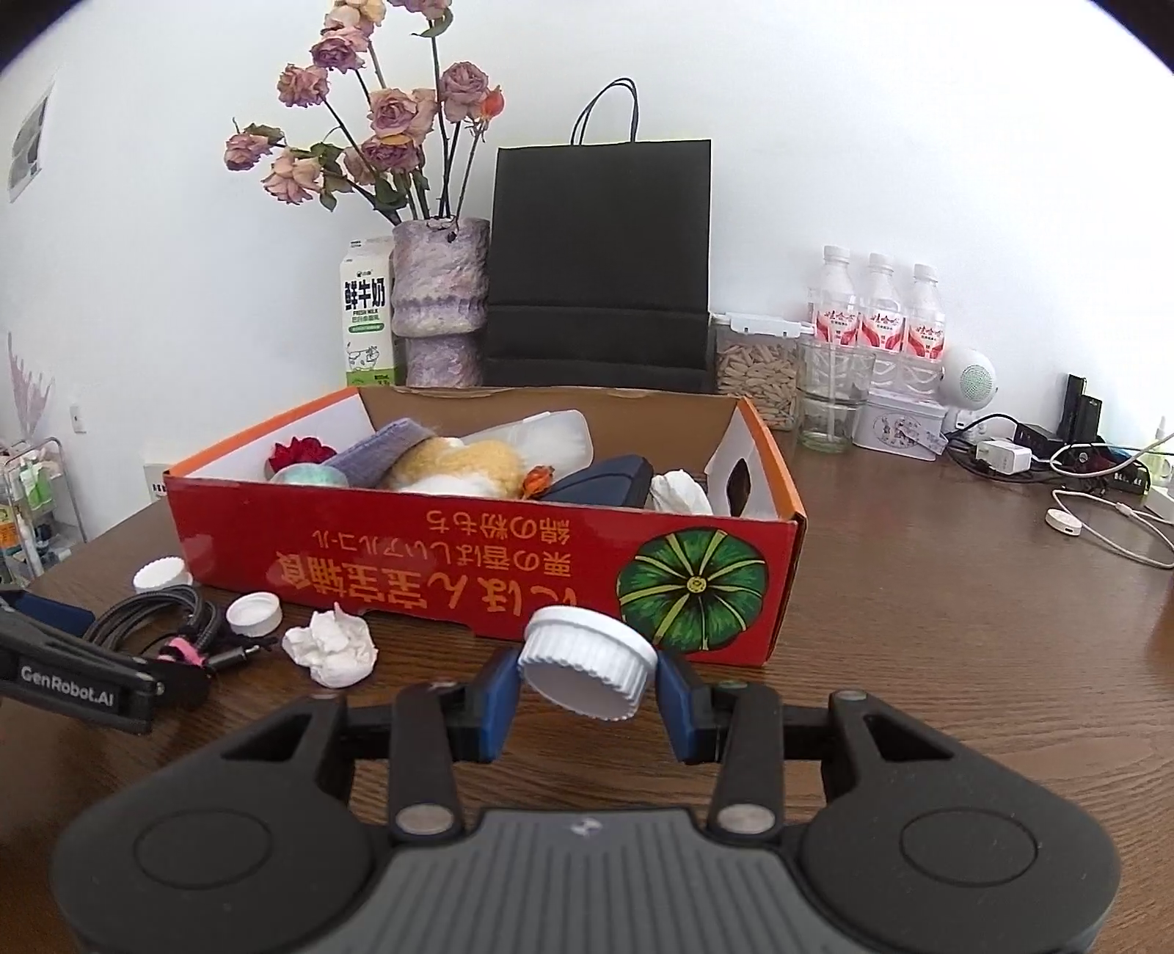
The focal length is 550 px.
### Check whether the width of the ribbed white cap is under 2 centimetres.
no

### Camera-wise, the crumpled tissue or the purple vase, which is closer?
the crumpled tissue

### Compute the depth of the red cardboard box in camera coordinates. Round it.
around 23 centimetres

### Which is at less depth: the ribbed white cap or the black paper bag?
the ribbed white cap

